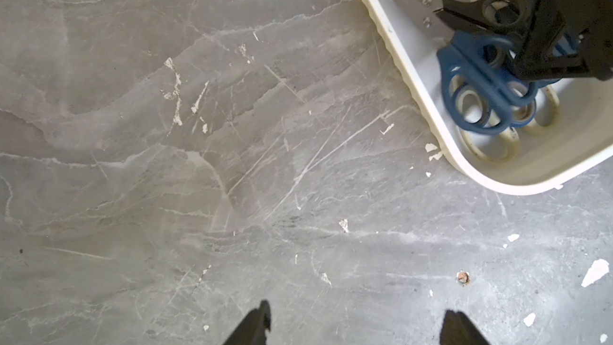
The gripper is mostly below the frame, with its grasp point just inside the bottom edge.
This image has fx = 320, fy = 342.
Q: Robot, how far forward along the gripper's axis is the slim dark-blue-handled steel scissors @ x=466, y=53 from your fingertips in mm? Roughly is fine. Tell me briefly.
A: Close to 182 millimeters.
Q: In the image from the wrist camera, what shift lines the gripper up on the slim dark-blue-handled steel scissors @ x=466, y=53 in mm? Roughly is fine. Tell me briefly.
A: 88 millimeters right and 40 millimeters up.
